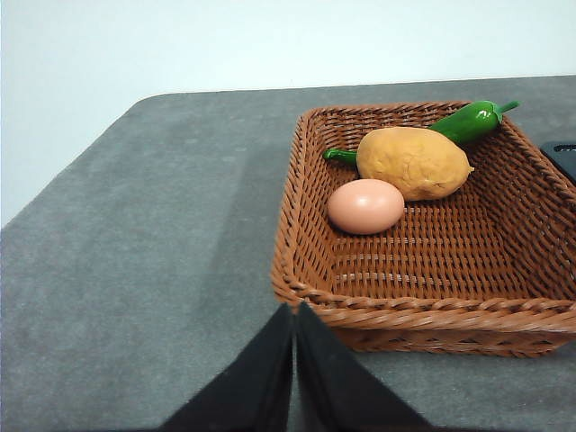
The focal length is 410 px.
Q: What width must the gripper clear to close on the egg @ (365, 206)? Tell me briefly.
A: About 5.8cm, judging by the image.
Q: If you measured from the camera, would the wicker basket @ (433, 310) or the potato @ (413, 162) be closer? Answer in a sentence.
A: Pretty sure it's the wicker basket.
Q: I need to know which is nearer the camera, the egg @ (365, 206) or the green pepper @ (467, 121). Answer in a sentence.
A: The egg is closer.
